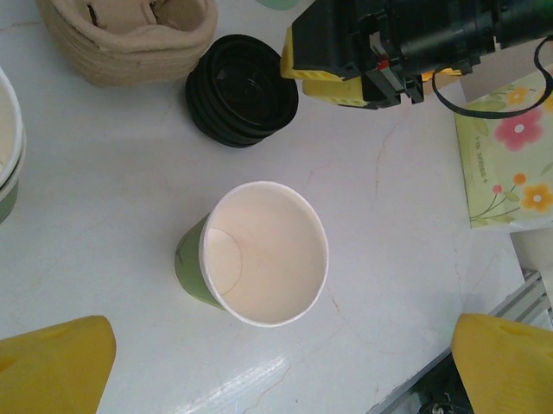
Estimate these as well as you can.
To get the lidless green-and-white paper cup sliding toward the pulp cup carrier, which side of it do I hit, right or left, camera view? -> right
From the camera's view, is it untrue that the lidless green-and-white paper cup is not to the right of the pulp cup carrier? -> yes
